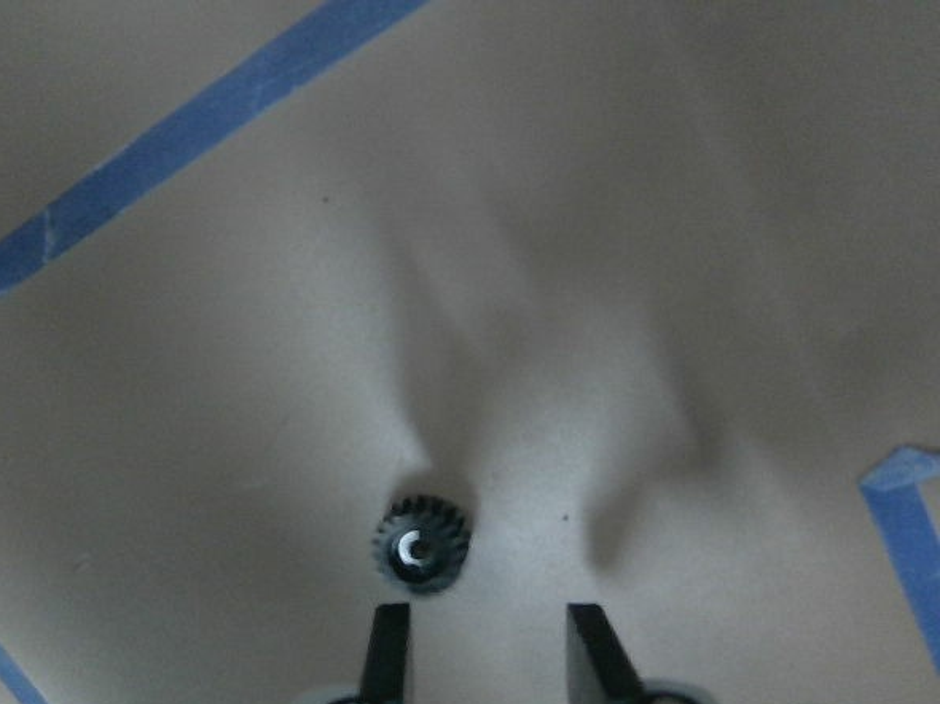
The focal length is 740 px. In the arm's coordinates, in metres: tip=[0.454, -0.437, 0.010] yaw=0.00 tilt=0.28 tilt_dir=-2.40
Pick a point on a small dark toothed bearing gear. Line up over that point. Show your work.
Small dark toothed bearing gear: at (421, 542)
Where the gripper would land: (499, 595)
Offset right in the picture ~ -0.018 m
Offset up in the picture ~ 0.015 m
Picture right, in the arm's axes = (cos(yaw), sin(yaw)) = (cos(0.00), sin(0.00)) = (1.000, 0.000)
Picture up, in the arm's axes = (-sin(yaw), cos(yaw)) = (0.000, 1.000)
Move = offset right * picture right + offset up * picture up = -0.018 * (1.000, 0.000) + 0.015 * (0.000, 1.000) = (-0.018, 0.015) m
Target = tip + move = (0.454, -0.437) + (-0.018, 0.015) = (0.436, -0.422) m
Length of the move = sqrt((-0.018)**2 + 0.015**2) = 0.023 m
Already lined up (within 0.02 m)? 0.023 >= 0.02, so no
